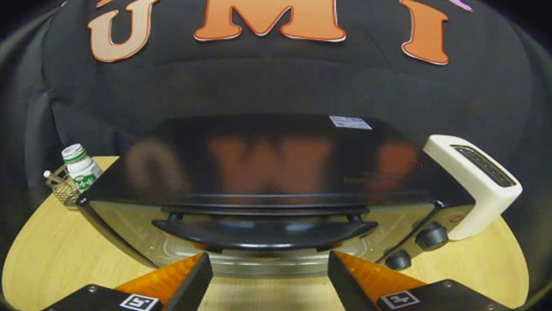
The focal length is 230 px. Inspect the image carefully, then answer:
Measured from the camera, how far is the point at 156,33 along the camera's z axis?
0.415 meters

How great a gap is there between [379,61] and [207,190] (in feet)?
1.631

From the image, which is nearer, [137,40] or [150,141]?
[150,141]

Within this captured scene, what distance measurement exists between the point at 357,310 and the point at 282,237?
0.070 meters

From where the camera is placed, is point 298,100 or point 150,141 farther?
point 298,100

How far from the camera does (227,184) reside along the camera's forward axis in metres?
0.167

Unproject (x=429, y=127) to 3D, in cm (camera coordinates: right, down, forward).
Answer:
(44.3, -10.5, 54.7)

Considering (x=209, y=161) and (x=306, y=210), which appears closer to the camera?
(x=306, y=210)

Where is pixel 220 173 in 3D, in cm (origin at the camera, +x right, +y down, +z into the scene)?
(-4.5, 1.6, 18.1)

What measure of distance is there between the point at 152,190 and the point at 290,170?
113mm

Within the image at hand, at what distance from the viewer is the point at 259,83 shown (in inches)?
20.00

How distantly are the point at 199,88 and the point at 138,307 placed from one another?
545mm

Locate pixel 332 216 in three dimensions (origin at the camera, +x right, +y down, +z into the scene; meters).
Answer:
(0.039, 0.046, 0.146)

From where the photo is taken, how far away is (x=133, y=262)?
26.3 cm

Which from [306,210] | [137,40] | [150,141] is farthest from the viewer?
[137,40]

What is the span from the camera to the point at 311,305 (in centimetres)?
21.9

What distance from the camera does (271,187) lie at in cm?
16.5

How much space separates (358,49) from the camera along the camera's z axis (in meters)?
0.437

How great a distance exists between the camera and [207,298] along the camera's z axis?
22.5 cm

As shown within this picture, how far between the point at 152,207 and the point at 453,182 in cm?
25.9

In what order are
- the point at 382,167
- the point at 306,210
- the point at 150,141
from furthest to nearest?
the point at 150,141
the point at 382,167
the point at 306,210

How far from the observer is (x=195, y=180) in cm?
17.1

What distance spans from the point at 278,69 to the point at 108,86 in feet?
1.597
